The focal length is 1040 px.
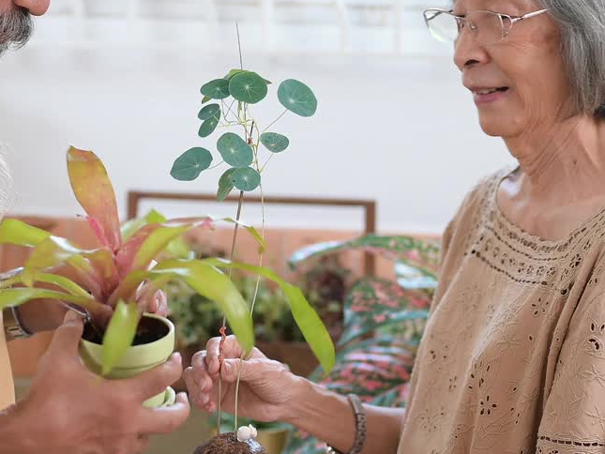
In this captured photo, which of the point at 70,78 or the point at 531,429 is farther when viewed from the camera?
the point at 70,78

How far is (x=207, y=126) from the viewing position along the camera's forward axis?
136 cm

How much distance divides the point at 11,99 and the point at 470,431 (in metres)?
1.94

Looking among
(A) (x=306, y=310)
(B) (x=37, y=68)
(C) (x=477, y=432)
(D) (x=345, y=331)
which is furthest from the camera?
(B) (x=37, y=68)

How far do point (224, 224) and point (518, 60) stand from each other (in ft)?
5.13

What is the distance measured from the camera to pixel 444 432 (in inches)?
59.3

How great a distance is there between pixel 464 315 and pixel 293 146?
150 centimetres

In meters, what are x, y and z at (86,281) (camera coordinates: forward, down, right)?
(1.12, 0.06, -0.24)

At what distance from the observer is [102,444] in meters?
1.03

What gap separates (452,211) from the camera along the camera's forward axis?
3.00 meters

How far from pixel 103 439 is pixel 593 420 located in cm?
60

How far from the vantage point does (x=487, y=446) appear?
1.41 metres

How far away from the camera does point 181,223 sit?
118 centimetres

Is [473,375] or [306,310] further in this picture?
[473,375]

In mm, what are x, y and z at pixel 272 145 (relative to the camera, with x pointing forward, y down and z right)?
(1370, -107, -40)

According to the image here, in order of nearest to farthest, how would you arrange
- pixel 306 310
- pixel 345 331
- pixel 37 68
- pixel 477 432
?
pixel 306 310, pixel 477 432, pixel 345 331, pixel 37 68

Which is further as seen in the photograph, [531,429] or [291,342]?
[291,342]

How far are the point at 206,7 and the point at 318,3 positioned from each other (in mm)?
323

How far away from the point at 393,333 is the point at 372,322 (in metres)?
0.07

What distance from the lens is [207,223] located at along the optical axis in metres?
1.14

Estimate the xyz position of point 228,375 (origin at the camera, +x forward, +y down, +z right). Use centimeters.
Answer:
(156, 22, -11)

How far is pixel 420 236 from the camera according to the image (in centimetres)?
284

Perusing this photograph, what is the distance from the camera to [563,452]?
1293mm
